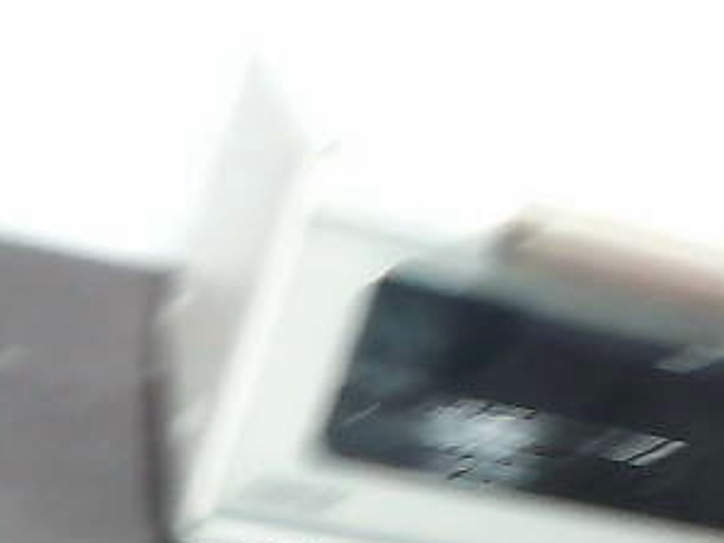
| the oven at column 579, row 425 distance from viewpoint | 0.462 m |
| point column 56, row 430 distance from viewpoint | 0.522 m |
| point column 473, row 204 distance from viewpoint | 0.412 m |
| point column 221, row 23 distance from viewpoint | 0.710 m |
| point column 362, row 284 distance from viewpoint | 0.414 m |
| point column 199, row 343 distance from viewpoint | 0.506 m |
